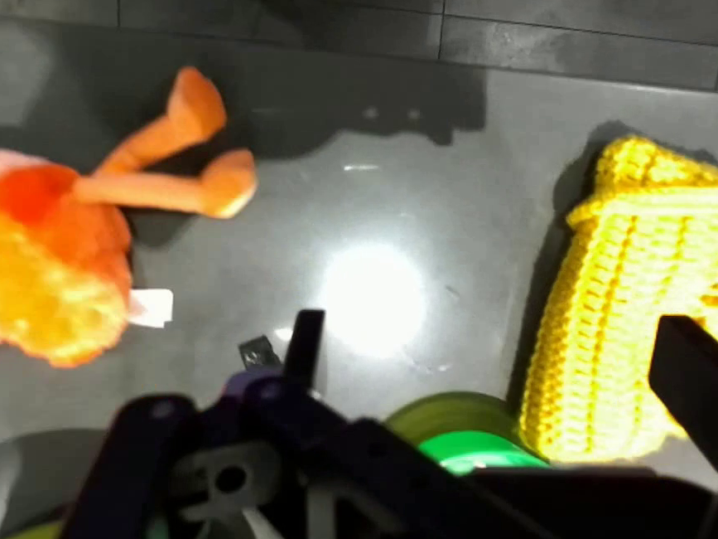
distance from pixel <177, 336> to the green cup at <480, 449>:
173 mm
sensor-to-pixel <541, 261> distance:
336 mm
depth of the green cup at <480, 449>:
328 mm
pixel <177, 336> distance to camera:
324 mm
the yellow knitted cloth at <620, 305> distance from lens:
294 mm
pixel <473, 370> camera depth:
345 mm
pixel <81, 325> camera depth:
256 mm
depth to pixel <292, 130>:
308 mm
